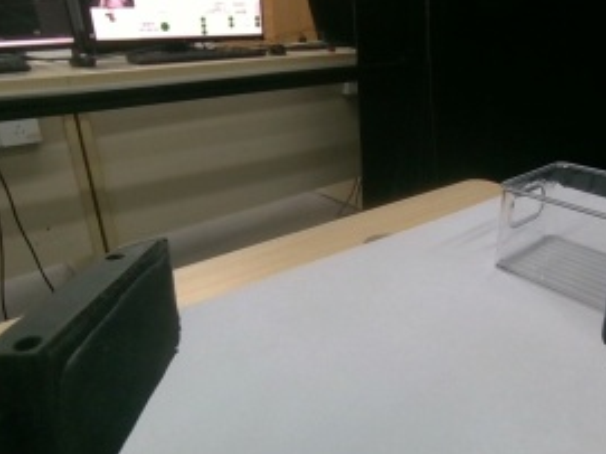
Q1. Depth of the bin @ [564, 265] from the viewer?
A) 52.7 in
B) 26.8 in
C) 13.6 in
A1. C) 13.6 in

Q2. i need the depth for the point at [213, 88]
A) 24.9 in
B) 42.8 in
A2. B) 42.8 in

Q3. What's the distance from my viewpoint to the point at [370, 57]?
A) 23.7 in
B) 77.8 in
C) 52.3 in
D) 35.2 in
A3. C) 52.3 in

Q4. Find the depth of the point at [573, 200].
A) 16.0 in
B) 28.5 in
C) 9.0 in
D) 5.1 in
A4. A) 16.0 in

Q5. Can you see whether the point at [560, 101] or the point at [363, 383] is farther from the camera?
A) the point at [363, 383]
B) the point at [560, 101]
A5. B) the point at [560, 101]

